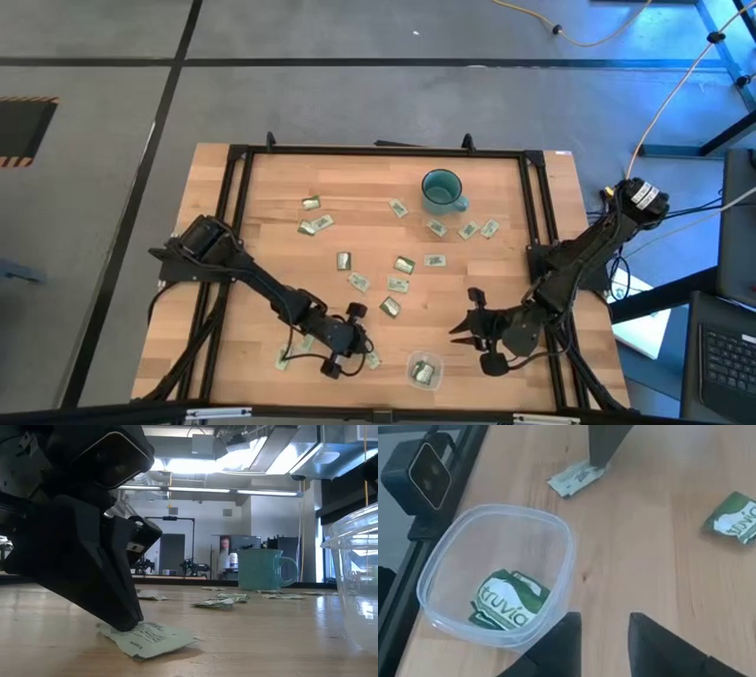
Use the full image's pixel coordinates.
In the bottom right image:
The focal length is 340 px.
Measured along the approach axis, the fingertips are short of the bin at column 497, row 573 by 13cm.
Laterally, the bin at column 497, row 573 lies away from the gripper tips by 6cm to the left.
